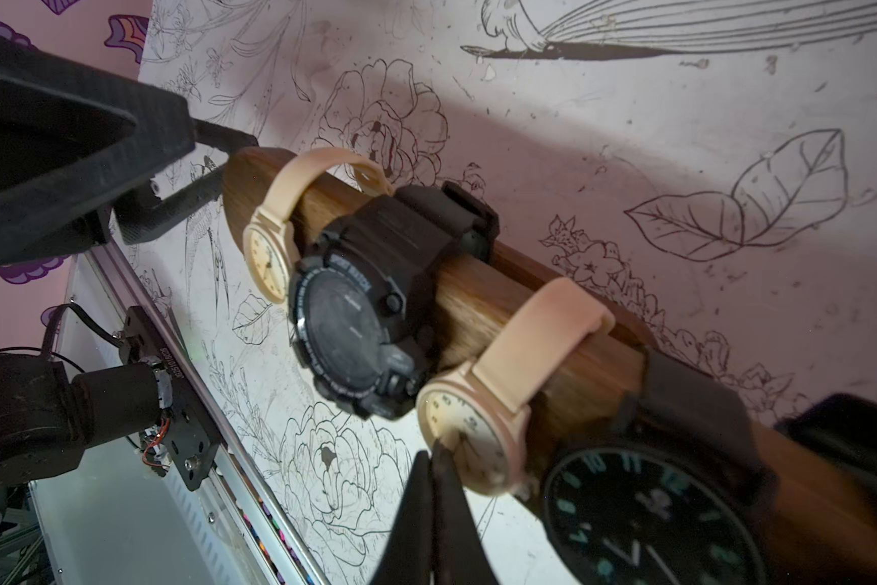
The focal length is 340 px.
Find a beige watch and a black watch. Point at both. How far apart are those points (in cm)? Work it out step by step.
Beige watch: at (272, 255), depth: about 12.5 cm
Black watch: at (363, 287), depth: about 8.7 cm
Offset in the image plane: about 4.2 cm
Depth offset = 12.5 - 8.7 = 3.8 cm
Straight-line distance = sqrt(offset in the image plane^2 + depth offset^2) = sqrt(4.2^2 + 3.8^2) = 5.7 cm
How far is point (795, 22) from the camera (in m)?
0.120
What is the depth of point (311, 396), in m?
0.253
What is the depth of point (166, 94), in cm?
10.3
